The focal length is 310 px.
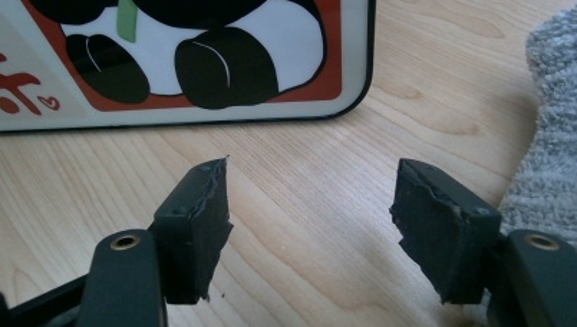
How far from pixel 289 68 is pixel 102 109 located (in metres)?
0.119

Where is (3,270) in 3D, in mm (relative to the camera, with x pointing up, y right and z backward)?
(-61, -163, -176)

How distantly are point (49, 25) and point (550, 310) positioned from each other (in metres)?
0.200

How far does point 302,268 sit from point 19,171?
0.646ft

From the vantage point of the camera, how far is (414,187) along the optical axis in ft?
0.290

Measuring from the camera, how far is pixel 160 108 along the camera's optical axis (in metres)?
0.174

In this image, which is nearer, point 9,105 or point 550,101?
point 550,101

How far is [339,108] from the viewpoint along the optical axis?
156mm

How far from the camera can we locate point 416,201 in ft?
0.286

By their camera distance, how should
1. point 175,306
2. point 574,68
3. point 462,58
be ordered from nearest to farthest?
point 574,68 < point 175,306 < point 462,58

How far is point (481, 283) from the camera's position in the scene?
0.240 feet

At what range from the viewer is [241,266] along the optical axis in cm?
15.1

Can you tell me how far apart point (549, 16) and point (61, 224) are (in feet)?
0.977

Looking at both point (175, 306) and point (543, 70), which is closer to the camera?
point (543, 70)

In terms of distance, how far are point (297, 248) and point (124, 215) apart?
0.331 feet

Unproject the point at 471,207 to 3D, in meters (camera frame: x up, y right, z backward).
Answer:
(-0.010, 0.042, -0.071)

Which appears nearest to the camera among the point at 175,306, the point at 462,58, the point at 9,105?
the point at 175,306

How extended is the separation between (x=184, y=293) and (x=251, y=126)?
0.413 feet

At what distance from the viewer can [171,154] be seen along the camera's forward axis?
18.4 cm

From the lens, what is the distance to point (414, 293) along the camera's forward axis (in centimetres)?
13.2

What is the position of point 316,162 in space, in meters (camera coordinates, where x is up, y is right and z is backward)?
(0.000, 0.015, -0.164)

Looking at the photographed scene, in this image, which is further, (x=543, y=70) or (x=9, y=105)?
(x=9, y=105)

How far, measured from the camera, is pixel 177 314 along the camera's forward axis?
148 mm
